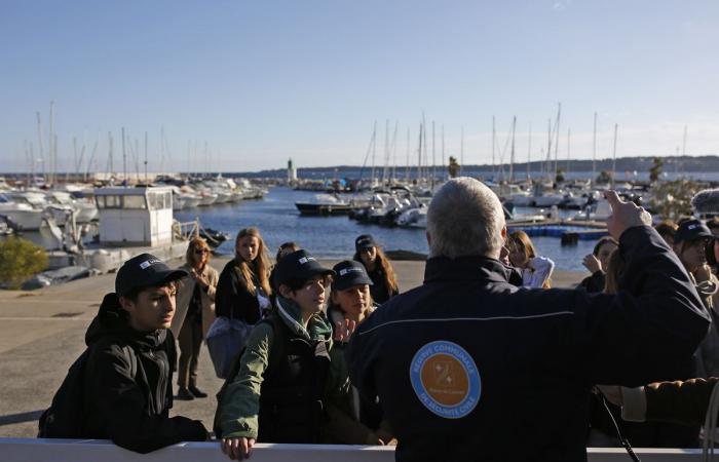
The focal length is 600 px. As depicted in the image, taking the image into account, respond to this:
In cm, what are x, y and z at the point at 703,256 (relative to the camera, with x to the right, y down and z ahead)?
(229, 17, 402)

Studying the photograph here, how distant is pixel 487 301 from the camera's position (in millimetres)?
1710

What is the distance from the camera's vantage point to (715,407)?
79.5 inches

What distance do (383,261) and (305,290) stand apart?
287 centimetres

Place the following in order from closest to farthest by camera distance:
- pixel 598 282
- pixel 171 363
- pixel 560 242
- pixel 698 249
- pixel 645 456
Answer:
pixel 645 456 → pixel 171 363 → pixel 698 249 → pixel 598 282 → pixel 560 242

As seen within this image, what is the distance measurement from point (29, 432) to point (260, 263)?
243cm

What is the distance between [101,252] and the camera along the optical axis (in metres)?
19.9

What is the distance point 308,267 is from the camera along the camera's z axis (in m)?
3.29

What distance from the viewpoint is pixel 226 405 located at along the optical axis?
2.60 meters

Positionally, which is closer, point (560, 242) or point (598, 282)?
point (598, 282)

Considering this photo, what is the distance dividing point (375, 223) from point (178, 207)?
3234cm

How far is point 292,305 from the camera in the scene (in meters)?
3.09

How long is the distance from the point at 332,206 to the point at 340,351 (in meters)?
68.3

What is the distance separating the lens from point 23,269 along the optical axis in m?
16.7

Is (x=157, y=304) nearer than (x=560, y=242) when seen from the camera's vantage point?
Yes

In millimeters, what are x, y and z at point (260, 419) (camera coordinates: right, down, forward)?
(-476, 905, 2898)

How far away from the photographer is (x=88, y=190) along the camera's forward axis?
212 ft

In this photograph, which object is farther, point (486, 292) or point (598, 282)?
point (598, 282)

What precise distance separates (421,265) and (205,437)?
1406 centimetres

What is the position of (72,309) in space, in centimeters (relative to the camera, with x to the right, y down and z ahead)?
(-498, 136, 1048)

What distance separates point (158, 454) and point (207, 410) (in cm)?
344

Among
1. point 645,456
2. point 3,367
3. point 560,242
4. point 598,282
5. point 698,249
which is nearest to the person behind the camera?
point 645,456

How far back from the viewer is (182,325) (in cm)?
611
